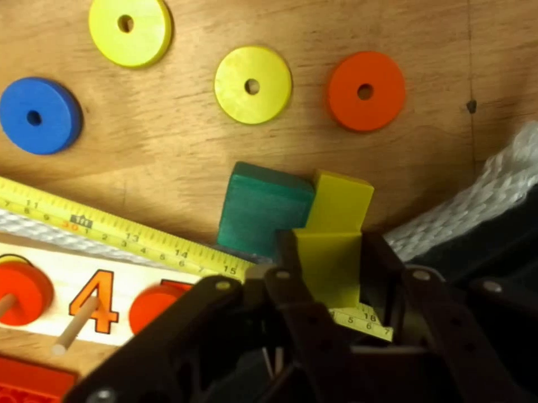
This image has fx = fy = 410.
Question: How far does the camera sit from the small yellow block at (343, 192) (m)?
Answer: 0.195 m

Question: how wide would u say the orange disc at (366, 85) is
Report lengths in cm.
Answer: 3.6 cm

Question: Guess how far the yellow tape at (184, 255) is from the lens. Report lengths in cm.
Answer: 20.4 cm

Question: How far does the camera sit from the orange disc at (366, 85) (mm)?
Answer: 194 mm

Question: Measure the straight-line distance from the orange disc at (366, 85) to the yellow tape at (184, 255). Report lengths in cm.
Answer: 12.0 cm

